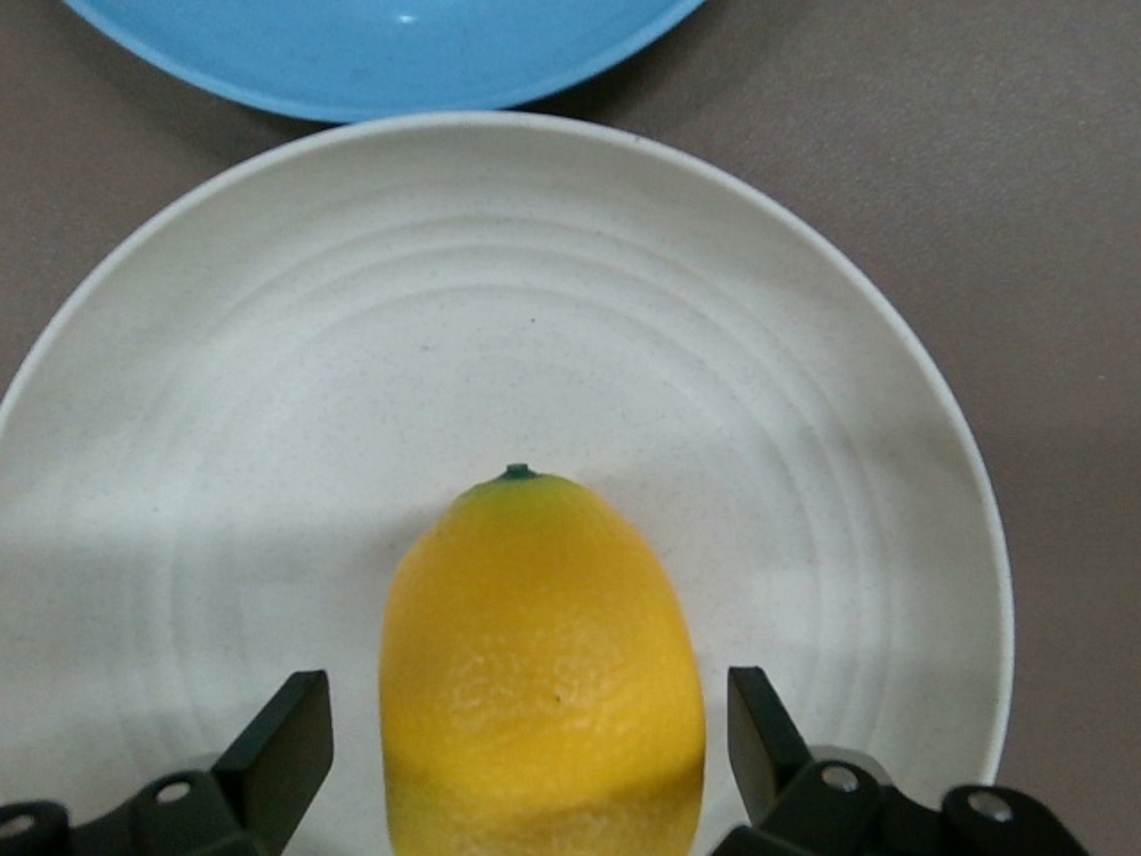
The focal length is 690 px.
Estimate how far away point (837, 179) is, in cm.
16.5
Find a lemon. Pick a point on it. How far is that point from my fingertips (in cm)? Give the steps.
Where the fingertips would meet: pixel (529, 682), depth ≈ 16.4 cm
Lemon: pixel (544, 714), depth ≈ 10.9 cm
Ahead = object depth − fingertip depth = 10.9 − 16.4 = -5.5 cm
Right of the fingertips ≈ 0.6 cm
Down from the fingertips ≈ -1.5 cm
Straight-line distance = √(ahead² + right² + down²) = √((-5.5)² + 0.6² + (-1.5)²) = 5.7 cm
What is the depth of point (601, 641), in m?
0.115
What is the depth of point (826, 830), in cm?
9.3
